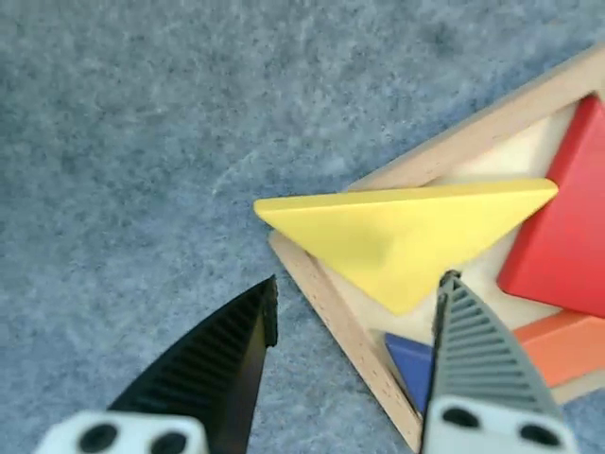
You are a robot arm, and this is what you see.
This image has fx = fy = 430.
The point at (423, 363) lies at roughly 16.5cm from the camera.
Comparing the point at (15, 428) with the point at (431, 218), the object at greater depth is the point at (15, 428).
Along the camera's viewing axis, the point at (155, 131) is 14.3cm out.
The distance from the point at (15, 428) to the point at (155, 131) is 16.0cm.
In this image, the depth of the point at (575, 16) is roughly 12.6cm.
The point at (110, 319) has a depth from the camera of 17.2cm.
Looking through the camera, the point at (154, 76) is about 13.7cm away.
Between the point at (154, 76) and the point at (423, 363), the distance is 14.1cm.
